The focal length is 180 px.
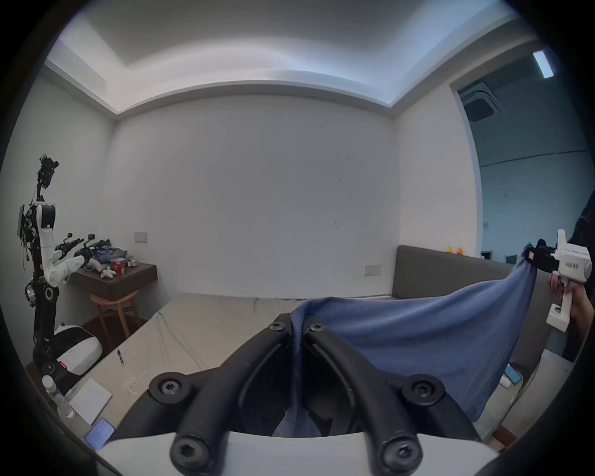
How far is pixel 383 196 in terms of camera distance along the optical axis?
146.1 centimetres

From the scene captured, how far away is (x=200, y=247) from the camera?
4.300 ft

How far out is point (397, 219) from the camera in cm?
149.2

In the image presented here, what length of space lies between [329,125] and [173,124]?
149.1 centimetres

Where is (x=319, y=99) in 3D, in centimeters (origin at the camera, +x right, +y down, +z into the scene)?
(20.4, -131.8, 132.6)

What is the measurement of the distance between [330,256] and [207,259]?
1.020 m

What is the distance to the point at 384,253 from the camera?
1503 mm

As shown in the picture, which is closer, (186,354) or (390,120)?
(186,354)

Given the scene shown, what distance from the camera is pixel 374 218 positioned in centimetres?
146.8

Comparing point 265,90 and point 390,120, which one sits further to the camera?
point 390,120

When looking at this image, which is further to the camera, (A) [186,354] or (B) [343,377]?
(A) [186,354]

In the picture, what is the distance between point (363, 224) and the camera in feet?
4.793

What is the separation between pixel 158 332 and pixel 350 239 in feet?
5.082

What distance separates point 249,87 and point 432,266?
6.946ft

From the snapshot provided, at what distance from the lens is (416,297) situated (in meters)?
1.166

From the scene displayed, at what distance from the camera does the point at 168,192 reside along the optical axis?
1230 millimetres

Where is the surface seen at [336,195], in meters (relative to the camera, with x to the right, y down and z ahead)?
(0.323, -0.361, 1.414)

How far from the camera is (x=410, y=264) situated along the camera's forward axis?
4.216 ft

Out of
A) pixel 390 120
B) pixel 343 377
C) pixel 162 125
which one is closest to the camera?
pixel 343 377

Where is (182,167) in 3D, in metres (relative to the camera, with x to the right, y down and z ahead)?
(-0.993, -0.615, 1.231)

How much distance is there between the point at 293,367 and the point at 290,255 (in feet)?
4.354

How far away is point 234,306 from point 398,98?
232.4 cm

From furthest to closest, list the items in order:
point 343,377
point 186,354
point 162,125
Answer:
point 162,125 > point 186,354 > point 343,377
